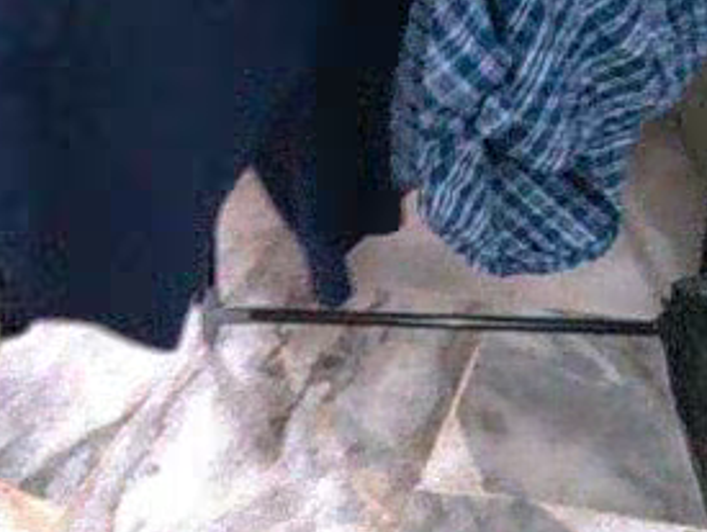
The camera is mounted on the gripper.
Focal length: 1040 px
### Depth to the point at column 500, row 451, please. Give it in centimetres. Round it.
110 centimetres.

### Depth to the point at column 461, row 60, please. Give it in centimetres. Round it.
53 centimetres.

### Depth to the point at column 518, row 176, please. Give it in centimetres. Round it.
59 centimetres.

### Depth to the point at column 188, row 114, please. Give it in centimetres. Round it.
55 centimetres.

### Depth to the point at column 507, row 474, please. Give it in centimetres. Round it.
108 centimetres.

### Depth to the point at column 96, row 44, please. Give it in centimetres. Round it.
49 centimetres.

